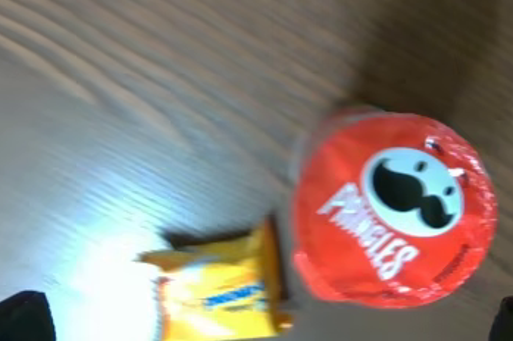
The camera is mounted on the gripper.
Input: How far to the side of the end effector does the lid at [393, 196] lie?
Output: right 4.5 centimeters
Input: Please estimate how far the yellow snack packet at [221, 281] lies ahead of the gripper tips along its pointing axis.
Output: about 12.0 centimeters
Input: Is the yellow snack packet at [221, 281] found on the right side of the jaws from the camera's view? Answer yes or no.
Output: no
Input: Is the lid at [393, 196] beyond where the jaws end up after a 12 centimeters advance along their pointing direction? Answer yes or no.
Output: no
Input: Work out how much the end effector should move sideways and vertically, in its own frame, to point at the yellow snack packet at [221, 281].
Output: left 2.4 centimeters and down 9.6 centimeters
